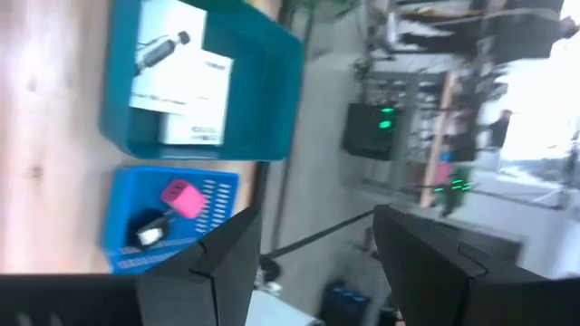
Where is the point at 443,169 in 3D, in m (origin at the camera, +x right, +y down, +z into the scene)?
(1.527, 0.044, 2.944)

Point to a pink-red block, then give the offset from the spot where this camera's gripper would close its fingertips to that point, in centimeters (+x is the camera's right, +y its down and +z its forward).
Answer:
(182, 198), offset (-14.2, 2.2, 24.7)

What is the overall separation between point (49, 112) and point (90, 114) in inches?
1.27

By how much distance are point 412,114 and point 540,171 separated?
130.3cm

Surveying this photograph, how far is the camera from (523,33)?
251.8 centimetres

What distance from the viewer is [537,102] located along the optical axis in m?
2.66

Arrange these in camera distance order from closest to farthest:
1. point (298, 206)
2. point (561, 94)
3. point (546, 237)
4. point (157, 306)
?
point (157, 306)
point (298, 206)
point (561, 94)
point (546, 237)

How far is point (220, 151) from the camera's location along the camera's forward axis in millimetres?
399

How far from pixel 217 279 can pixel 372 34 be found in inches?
134.48

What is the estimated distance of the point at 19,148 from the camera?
24.6 cm

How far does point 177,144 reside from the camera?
1.160ft

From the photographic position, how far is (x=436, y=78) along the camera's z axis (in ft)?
9.26

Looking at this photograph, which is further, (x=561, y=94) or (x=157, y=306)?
(x=561, y=94)

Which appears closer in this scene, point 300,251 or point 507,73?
point 300,251

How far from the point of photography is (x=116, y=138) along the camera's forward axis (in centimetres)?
26.5

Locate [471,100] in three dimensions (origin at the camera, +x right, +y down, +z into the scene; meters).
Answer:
(1.702, -0.608, 2.762)

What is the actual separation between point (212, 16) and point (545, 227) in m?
3.74

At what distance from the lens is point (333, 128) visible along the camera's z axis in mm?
2704
